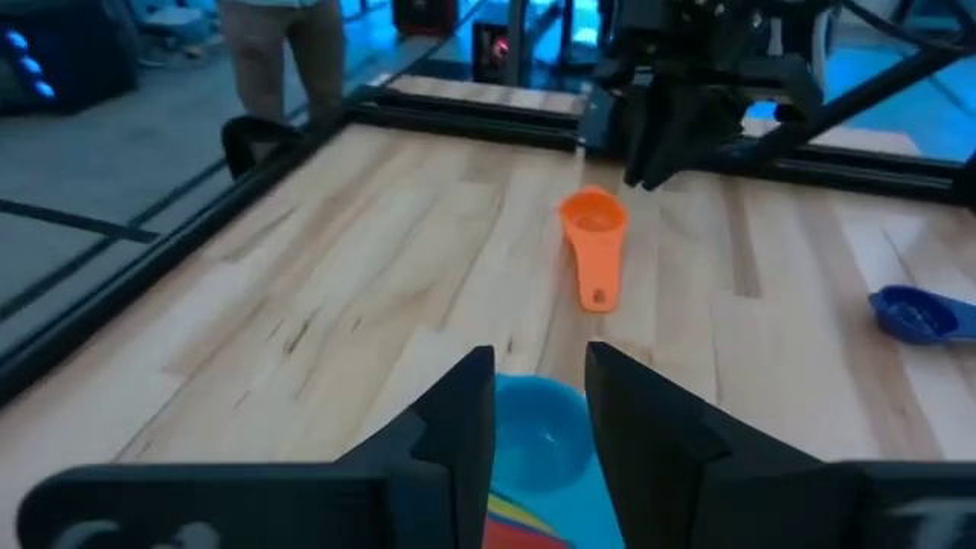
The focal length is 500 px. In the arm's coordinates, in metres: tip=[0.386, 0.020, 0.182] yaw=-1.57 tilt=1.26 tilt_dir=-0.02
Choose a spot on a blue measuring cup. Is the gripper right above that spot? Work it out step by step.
Blue measuring cup: pixel (926, 319)
Going straight down, the gripper lands: below the image
Gap right in the image ≈ 0.329 m
Gap up in the image ≈ 0.203 m
Image right, in the arm's axes = (cos(yaw), sin(yaw)) = (cos(-1.57), sin(-1.57)) = (0.001, -1.000)
Image up, in the arm's axes = (-sin(yaw), cos(yaw)) = (1.000, 0.001)
Move = gap right · image right + gap up · image up = 0.329 · (0.001, -1.000) + 0.203 · (1.000, 0.001) = (0.203, -0.329) m
New position = tip + move = (0.386, 0.020) + (0.203, -0.329) = (0.589, -0.309) m
Length of the move = √(0.203² + (-0.329)²) = 0.387 m
Lined up (within 0.02 m)? 0.387 ≥ 0.02, so no
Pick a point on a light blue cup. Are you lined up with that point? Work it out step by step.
Light blue cup: pixel (546, 475)
Going straight down, the gripper lands: below the image
Gap right in the image ≈ 0.020 m
Gap up in the image ≈ 0.053 m
Image right, in the arm's axes = (cos(yaw), sin(yaw)) = (cos(-1.57), sin(-1.57)) = (0.001, -1.000)
Image up, in the arm's axes = (-sin(yaw), cos(yaw)) = (1.000, 0.001)
Move = gap right · image right + gap up · image up = 0.020 · (0.001, -1.000) + 0.053 · (1.000, 0.001) = (0.053, -0.020) m
New position = tip + move = (0.386, 0.020) + (0.053, -0.020) = (0.439, 0.000) m
Length of the move = √(0.053² + (-0.020)²) = 0.057 m
Lined up (within 0.02 m)? 0.057 ≥ 0.02, so no
